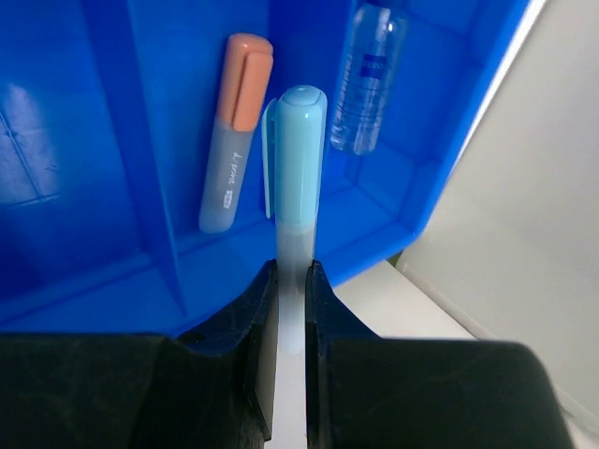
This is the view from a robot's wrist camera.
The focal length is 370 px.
Prompt: Range to the orange cap? Tell me briefly.
Response: About 17.0 centimeters.

Prompt: Does the orange cap have a width larger than 5 centimeters? (Y/N)
Response: N

Prompt: Report the depth value at the light-blue marker. Tell me briefly.
Response: Maybe 9.8 centimeters.

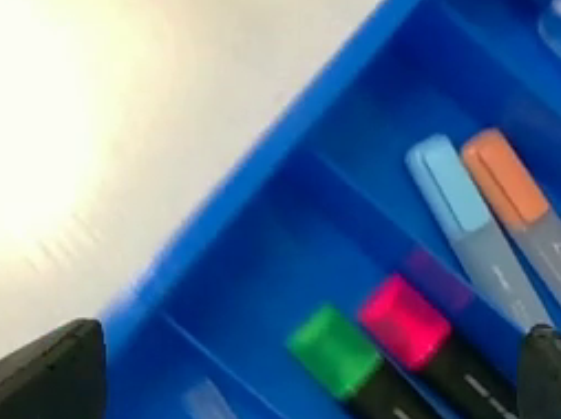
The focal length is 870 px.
Prompt: Range to the green cap? Tell me briefly.
Response: About 35.8 centimeters.

Prompt: Does the green cap have a width larger than 5 centimeters? (Y/N)
Response: N

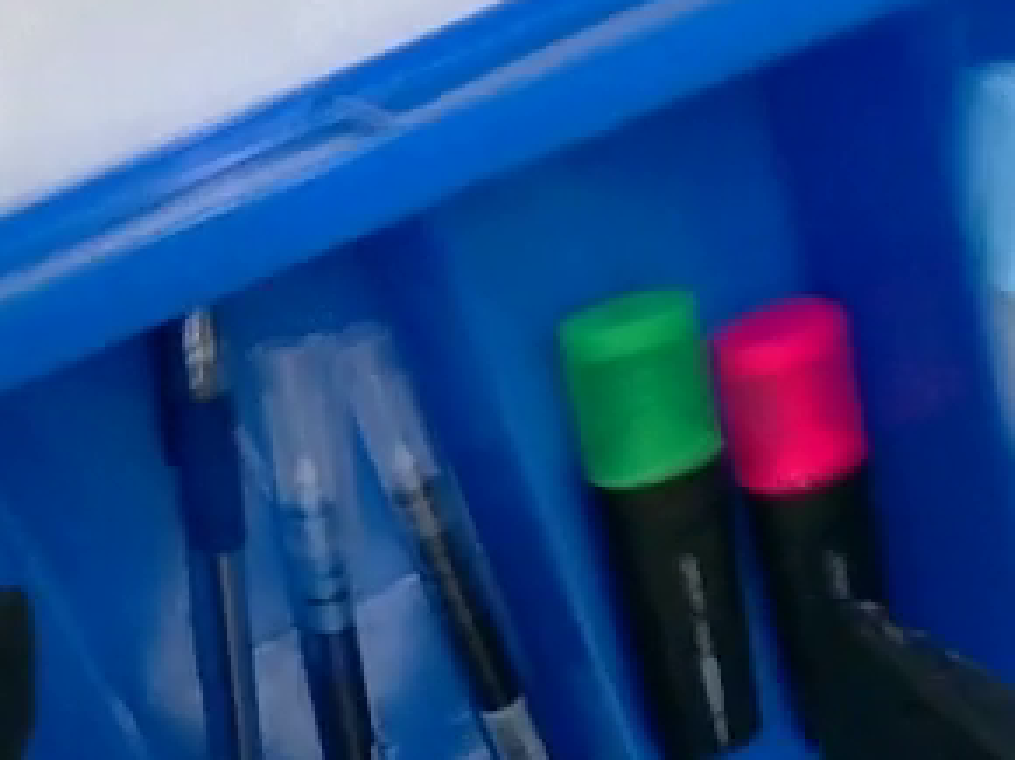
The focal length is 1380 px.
Prompt: Range to the green cap? Tell me briefly.
Response: About 25.6 centimeters.

